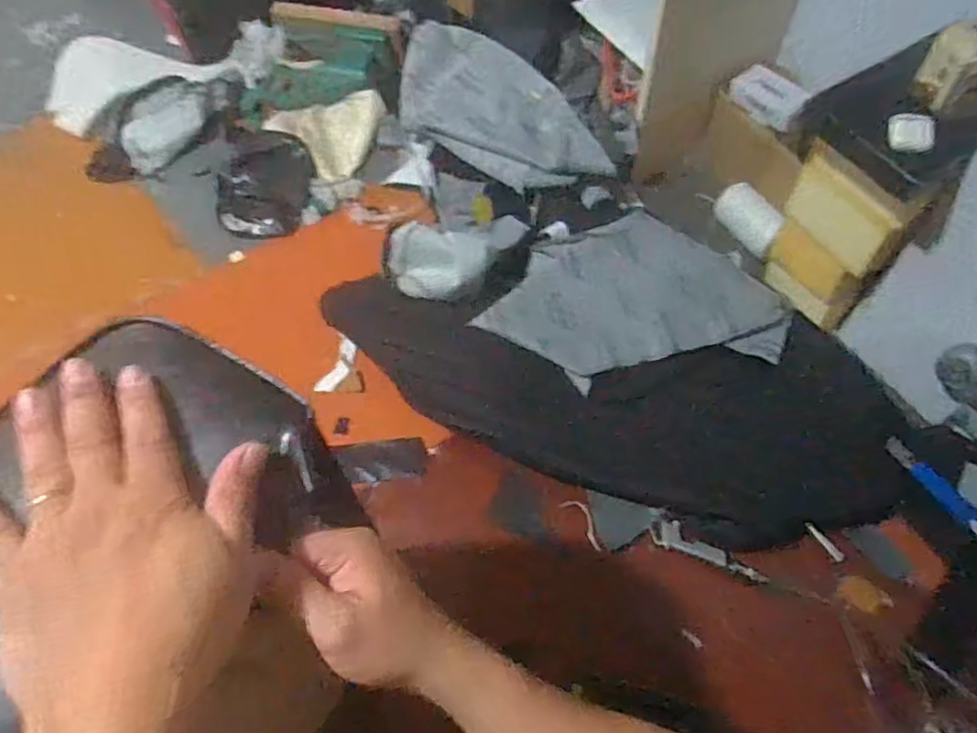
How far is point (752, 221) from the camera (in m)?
0.994
